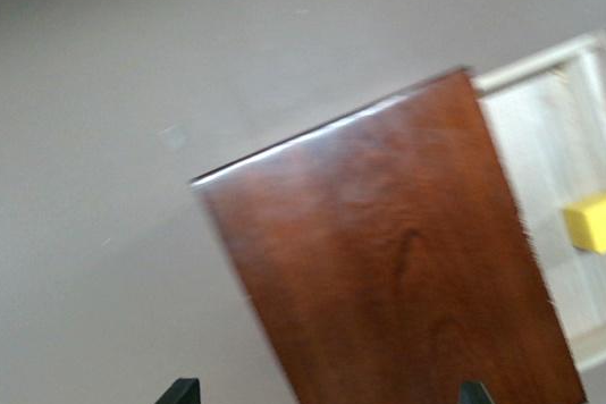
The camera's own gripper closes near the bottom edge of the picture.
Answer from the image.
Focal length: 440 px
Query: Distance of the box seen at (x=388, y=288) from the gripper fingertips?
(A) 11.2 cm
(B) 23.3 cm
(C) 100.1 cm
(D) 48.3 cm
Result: (B)
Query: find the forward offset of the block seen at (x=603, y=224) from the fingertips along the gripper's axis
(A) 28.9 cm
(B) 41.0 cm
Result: (A)
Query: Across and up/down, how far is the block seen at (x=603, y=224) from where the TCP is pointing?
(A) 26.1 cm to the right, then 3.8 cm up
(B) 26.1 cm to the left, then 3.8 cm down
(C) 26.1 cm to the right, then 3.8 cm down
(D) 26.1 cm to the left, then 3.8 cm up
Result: (A)
